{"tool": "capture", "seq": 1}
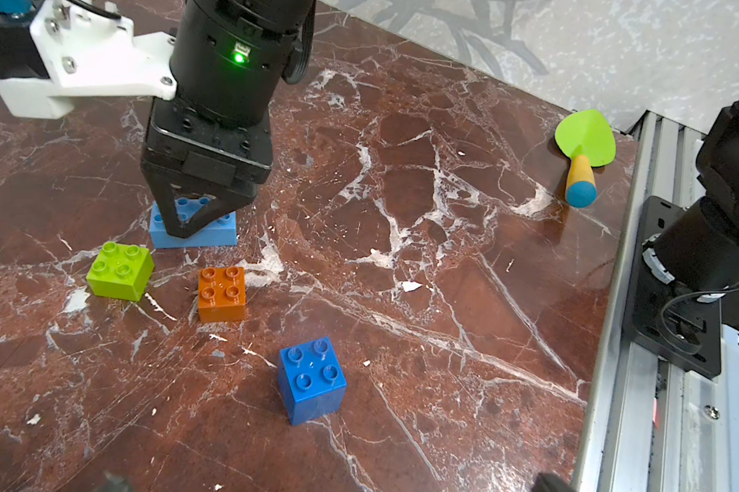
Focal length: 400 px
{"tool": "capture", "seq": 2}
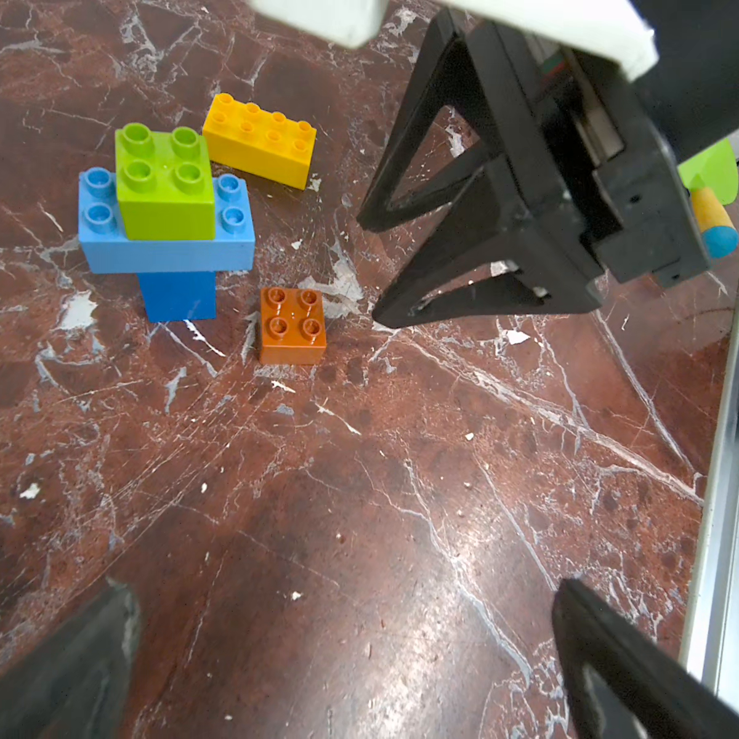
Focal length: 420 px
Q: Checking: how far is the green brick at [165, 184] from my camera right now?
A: Roughly 14.6 cm.
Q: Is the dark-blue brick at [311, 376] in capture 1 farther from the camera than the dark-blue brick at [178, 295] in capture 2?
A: Yes.
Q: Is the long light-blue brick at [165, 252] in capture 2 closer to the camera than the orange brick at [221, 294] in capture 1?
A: Yes.
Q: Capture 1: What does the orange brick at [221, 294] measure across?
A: Roughly 3.2 cm.
